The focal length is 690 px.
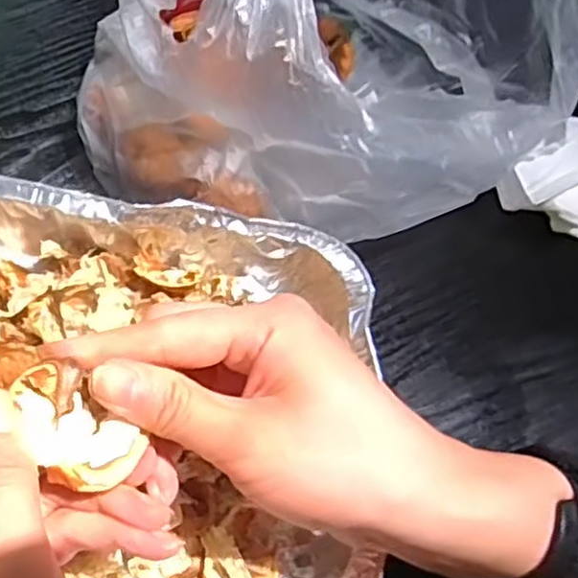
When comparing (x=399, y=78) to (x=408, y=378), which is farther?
(x=399, y=78)

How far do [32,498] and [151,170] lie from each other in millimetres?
177

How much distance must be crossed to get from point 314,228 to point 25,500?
0.185 m

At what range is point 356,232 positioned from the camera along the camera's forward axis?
0.336m

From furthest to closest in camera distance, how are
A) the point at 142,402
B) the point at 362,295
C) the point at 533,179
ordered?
1. the point at 533,179
2. the point at 362,295
3. the point at 142,402

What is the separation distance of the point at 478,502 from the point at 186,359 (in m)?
0.100

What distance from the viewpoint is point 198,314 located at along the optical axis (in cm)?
22.6

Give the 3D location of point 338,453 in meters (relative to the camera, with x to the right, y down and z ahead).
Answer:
(0.014, 0.050, 0.213)

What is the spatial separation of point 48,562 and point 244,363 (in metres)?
0.086

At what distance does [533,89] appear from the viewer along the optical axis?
38.6 centimetres

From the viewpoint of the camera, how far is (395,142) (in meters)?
0.295

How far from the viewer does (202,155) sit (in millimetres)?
325

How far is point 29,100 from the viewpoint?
0.387 metres

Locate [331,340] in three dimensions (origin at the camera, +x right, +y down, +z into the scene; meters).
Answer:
(0.013, 0.017, 0.232)

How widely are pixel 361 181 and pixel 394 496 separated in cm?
13.5

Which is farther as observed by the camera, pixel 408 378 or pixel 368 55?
pixel 368 55

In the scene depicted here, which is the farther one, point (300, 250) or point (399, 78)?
point (399, 78)

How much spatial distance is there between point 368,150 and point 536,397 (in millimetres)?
154

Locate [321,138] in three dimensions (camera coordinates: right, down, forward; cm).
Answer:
(1.1, -5.8, 27.4)

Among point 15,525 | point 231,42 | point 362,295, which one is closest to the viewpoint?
point 15,525

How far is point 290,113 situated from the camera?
268mm

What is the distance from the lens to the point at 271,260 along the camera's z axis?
337 millimetres

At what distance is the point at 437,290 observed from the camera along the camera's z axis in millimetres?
371
